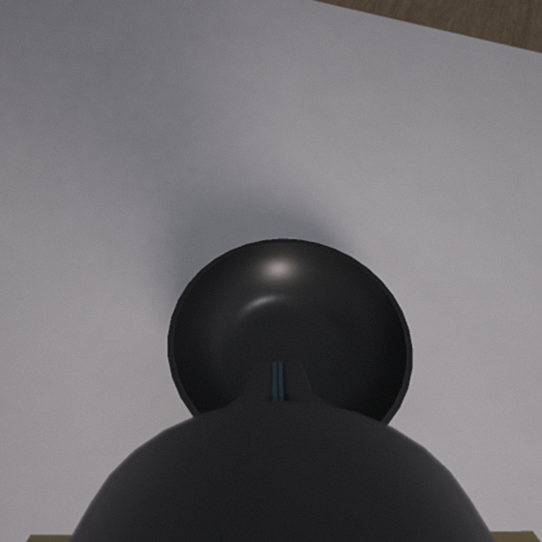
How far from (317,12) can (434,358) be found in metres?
0.41

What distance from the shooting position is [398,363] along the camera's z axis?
202 mm

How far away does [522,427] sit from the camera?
0.21 metres

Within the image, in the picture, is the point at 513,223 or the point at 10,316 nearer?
the point at 10,316

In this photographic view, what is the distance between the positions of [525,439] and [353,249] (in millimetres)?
140

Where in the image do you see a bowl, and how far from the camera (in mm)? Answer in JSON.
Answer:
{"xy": [290, 322], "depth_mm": 236}

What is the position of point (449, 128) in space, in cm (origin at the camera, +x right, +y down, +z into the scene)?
(15.3, -12.2, 35.6)

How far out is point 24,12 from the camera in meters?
0.43

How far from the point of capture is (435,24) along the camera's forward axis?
2.10 meters

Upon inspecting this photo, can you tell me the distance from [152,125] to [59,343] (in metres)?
0.19

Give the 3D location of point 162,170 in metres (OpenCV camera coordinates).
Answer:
(-0.081, -0.074, 0.307)

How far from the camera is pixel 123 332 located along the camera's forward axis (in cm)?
23.2

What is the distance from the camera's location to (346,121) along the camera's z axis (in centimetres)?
35.4

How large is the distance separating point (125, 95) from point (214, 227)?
0.561 feet

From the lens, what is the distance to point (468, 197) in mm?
308

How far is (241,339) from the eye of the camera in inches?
9.00

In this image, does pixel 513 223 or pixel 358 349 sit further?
pixel 513 223
